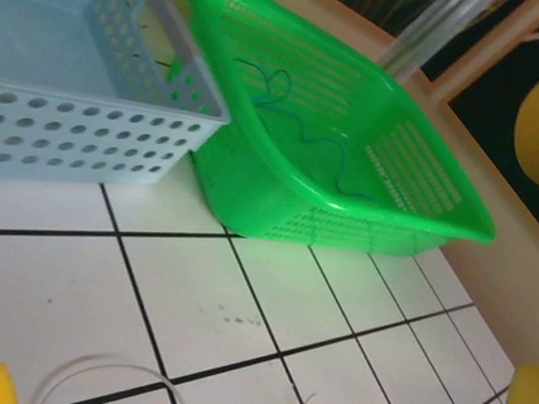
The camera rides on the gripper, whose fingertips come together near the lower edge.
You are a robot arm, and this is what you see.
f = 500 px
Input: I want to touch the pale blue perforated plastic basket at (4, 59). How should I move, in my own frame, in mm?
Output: In gripper coordinates, the offset from the fingertips to the pale blue perforated plastic basket is 176mm left, 11mm up and 285mm forward.
